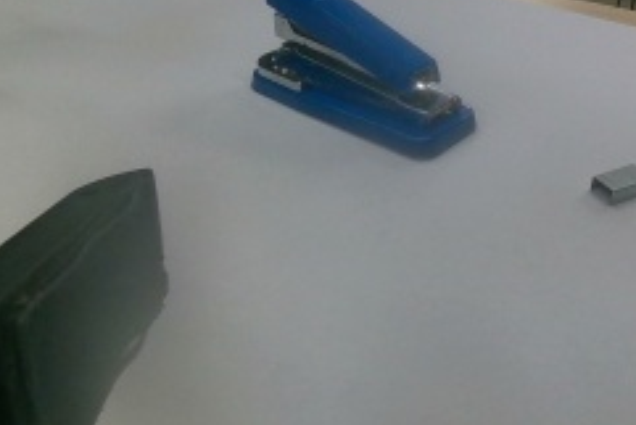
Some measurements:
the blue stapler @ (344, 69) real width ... 2.2 inches
